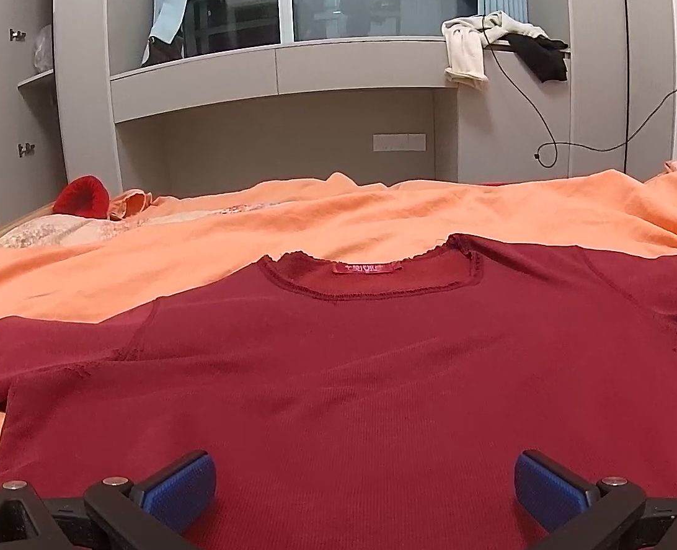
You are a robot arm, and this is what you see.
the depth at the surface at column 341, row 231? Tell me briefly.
From the viewpoint of this photo, the surface at column 341, row 231 is 18.7 inches away.

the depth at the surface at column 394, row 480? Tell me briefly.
From the viewpoint of this photo, the surface at column 394, row 480 is 6.6 inches away.

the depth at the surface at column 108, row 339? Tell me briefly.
From the viewpoint of this photo, the surface at column 108, row 339 is 10.7 inches away.

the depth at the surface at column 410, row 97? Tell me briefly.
From the viewpoint of this photo, the surface at column 410, row 97 is 82.7 inches away.

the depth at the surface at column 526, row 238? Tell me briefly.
From the viewpoint of this photo, the surface at column 526, row 238 is 17.6 inches away.

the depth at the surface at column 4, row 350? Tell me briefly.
From the viewpoint of this photo, the surface at column 4, row 350 is 9.9 inches away.

